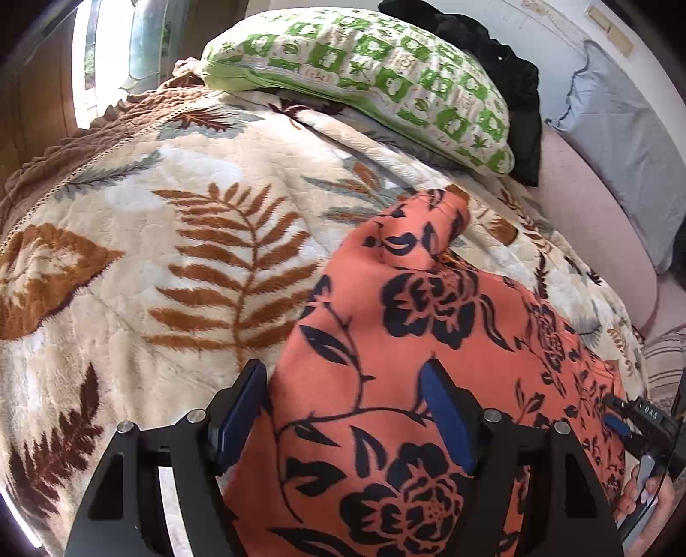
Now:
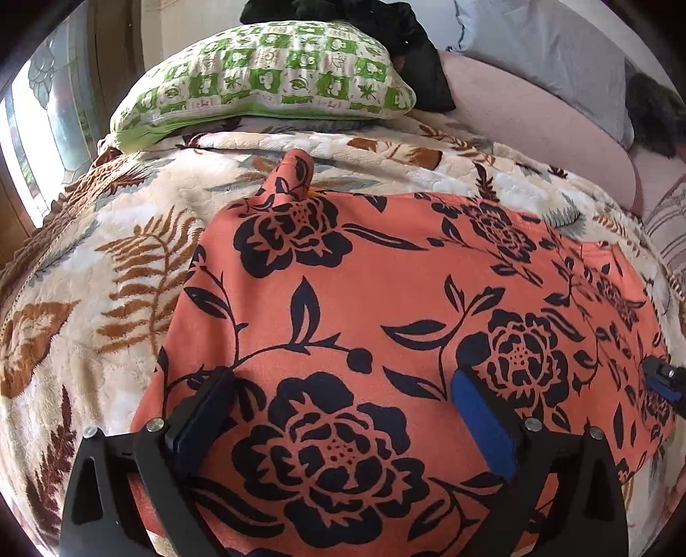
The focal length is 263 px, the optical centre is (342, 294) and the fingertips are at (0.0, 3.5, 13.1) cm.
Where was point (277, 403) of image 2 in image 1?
[395, 465]
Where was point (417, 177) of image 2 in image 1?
[497, 253]
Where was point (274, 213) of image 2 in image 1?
[428, 274]
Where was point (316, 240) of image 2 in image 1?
[453, 310]
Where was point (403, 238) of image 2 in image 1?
[501, 334]
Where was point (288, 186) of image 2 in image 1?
[438, 240]
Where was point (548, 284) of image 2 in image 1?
[568, 396]
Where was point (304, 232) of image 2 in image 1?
[449, 299]
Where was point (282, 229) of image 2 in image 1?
[431, 292]
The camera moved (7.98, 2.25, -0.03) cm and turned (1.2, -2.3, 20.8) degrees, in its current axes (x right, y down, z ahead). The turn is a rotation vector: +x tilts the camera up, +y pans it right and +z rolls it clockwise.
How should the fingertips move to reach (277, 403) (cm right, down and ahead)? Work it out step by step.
Match in image 1: (395, 465)
Lens distortion: too large to triangulate
Depth ≈ 9.6 cm
Right of the camera ≈ -2.6 cm
Down from the camera ≈ 4.3 cm
From the fingertips = (right, down, depth) - fingertips = (-2.6, 4.3, 9.6) - (0.0, 3.5, 13.1) = (-2.6, 0.8, -3.5) cm
Between the fingers? maybe
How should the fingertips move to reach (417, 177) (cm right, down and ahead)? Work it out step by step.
Match in image 1: (497, 253)
Lens distortion: too large to triangulate
Depth ≈ 25.8 cm
Right of the camera ≈ 8.2 cm
Down from the camera ≈ -12.8 cm
From the fingertips = (right, down, depth) - fingertips = (8.2, -12.8, 25.8) - (0.0, 3.5, 13.1) = (8.2, -16.3, 12.7) cm
Between the fingers? no
